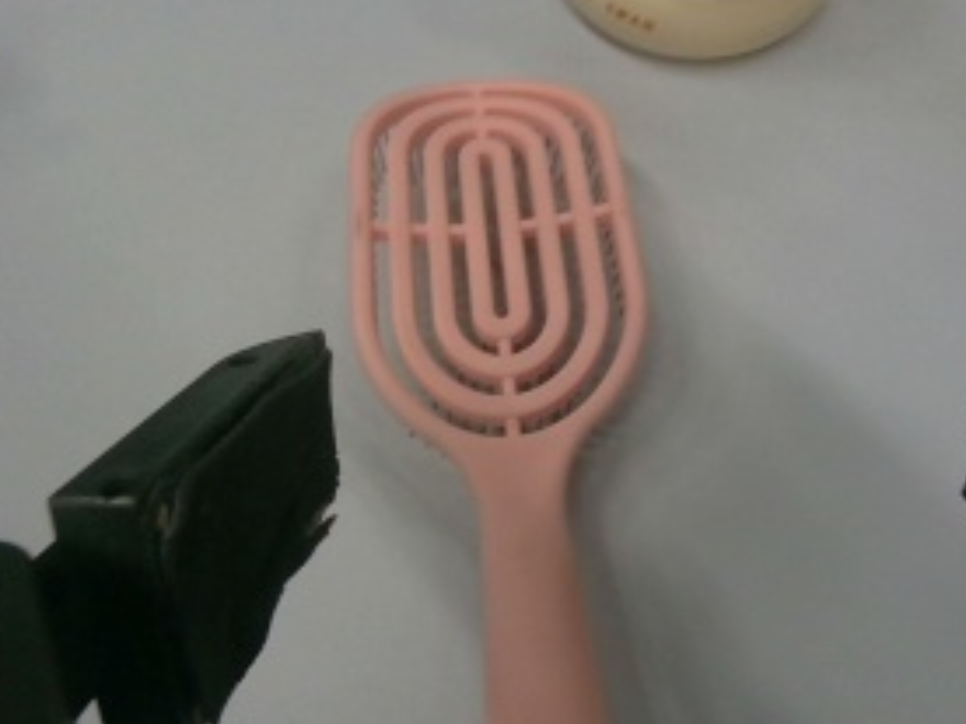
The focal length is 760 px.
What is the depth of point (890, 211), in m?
0.241
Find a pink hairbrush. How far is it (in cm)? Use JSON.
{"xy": [498, 274], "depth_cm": 19.8}
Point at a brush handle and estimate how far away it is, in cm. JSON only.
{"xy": [544, 676], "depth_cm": 15.7}
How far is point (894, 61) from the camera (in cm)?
27.0
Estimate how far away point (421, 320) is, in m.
0.207
